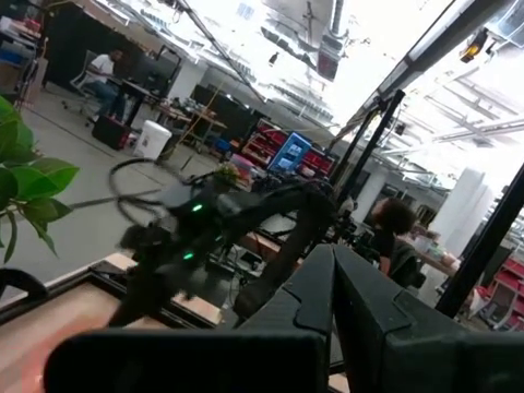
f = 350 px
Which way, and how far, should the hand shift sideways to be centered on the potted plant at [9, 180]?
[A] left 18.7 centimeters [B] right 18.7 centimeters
A
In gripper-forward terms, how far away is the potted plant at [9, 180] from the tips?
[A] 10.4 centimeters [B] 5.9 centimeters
A
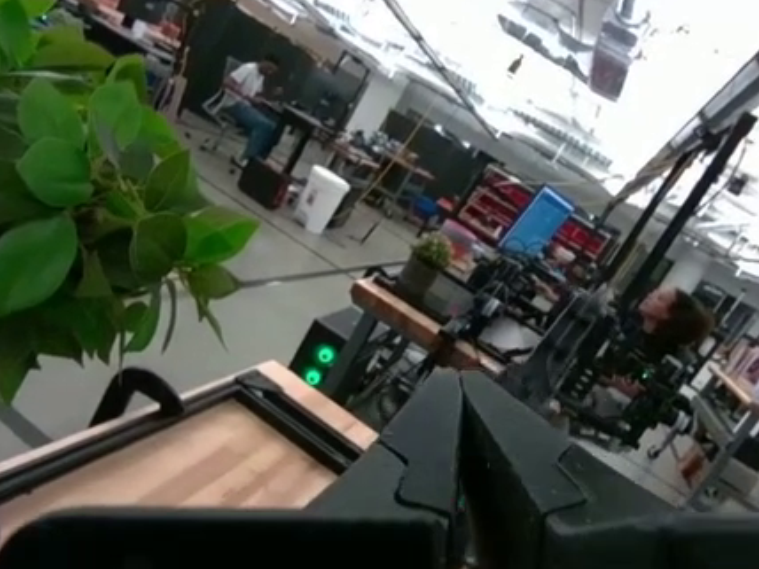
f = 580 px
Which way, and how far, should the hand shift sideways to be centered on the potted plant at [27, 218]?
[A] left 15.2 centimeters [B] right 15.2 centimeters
A
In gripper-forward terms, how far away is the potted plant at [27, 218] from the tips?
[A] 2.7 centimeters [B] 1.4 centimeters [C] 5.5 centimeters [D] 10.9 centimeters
D
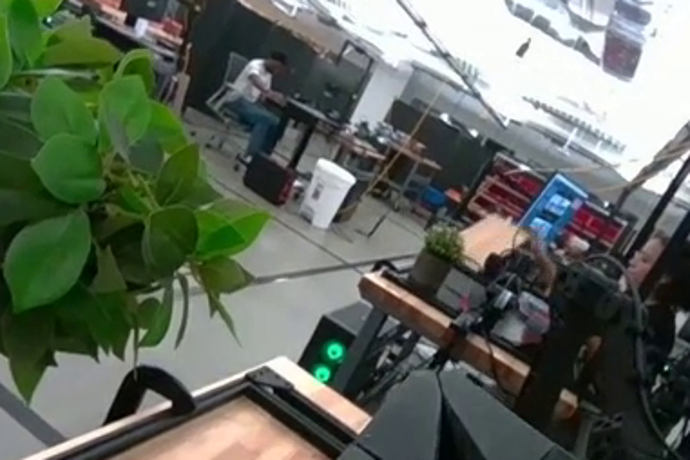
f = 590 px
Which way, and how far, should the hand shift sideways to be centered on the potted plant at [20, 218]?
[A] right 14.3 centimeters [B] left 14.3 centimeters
B
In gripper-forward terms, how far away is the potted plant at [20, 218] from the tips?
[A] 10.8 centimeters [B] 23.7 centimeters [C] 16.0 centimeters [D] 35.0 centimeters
A
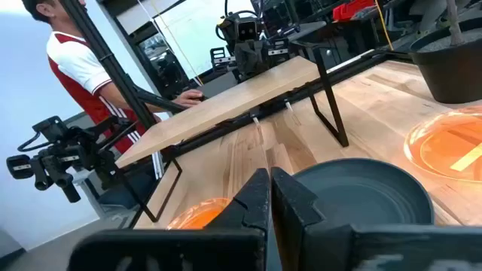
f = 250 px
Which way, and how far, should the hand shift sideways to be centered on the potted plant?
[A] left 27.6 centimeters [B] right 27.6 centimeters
B
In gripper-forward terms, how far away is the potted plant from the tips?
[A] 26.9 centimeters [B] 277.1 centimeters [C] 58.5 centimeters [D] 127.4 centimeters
A
